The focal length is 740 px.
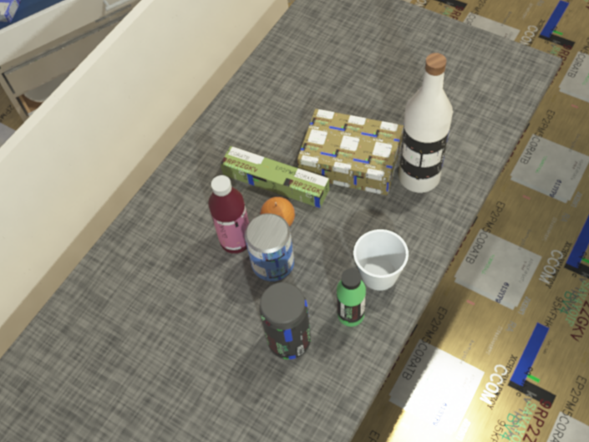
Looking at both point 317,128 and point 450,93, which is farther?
point 450,93

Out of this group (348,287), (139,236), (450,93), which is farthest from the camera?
(450,93)

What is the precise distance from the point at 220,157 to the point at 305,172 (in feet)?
0.595

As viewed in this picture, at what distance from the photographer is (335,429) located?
1.125m

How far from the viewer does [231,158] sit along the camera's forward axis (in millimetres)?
1354

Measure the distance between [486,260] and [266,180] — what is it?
0.857 metres

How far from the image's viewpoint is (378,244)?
48.73 inches

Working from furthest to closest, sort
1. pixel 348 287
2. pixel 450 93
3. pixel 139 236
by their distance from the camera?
pixel 450 93, pixel 139 236, pixel 348 287

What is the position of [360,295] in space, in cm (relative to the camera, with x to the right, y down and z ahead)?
(10.1, 11.4, 112.7)

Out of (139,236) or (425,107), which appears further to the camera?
(139,236)

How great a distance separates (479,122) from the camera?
1.408 m

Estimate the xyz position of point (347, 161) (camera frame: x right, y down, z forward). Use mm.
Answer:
(93, -105, 1308)

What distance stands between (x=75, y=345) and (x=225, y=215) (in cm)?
33.3

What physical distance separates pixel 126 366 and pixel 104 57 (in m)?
0.534

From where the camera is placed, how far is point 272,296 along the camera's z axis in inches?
42.69

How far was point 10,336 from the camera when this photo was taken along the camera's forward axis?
140.0cm

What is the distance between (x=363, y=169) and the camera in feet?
4.258

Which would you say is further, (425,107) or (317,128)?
(317,128)

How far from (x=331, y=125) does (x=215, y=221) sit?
0.976 feet

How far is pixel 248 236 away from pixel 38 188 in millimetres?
394

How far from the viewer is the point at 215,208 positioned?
46.65 inches

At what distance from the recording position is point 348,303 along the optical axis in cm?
113.4

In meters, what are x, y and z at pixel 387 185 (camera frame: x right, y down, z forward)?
(0.164, -0.064, 1.308)
